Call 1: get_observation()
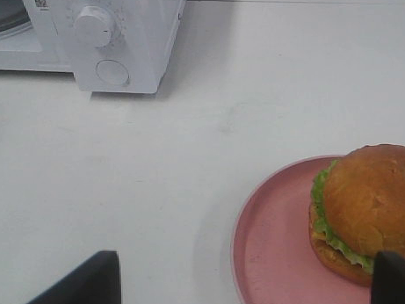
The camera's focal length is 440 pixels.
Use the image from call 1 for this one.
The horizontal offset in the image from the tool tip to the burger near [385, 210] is 4.1 in right.
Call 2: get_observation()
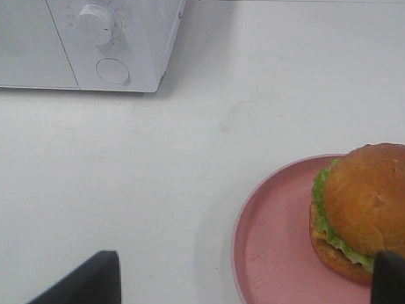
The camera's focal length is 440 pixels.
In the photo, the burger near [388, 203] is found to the right of the gripper.
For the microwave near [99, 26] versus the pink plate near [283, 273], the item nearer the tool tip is the pink plate.
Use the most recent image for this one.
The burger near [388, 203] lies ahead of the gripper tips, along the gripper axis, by 7.3 in.
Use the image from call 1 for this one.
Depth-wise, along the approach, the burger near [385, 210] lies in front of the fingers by 7.2 in.
